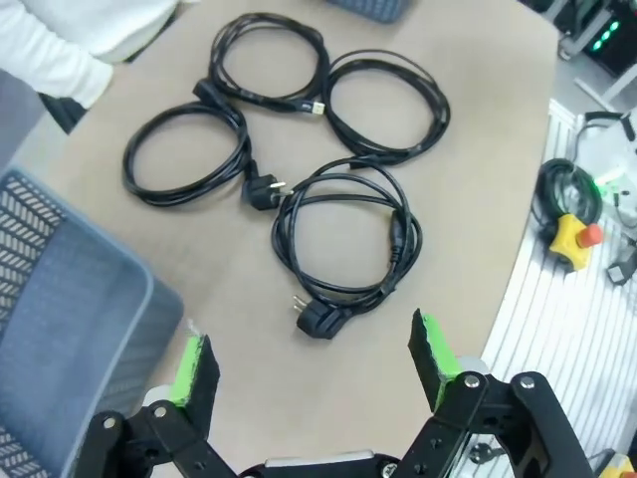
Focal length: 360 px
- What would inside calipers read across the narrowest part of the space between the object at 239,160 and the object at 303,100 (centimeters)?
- 1.7 cm
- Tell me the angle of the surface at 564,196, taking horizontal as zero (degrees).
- 15°
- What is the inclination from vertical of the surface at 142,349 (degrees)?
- 4°
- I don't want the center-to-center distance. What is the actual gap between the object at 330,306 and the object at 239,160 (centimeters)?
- 5.8 cm
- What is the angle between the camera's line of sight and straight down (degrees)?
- 17°
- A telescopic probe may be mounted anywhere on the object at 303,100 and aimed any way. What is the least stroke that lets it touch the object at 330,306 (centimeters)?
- 6.6 cm
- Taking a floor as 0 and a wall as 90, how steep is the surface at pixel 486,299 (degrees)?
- 0°
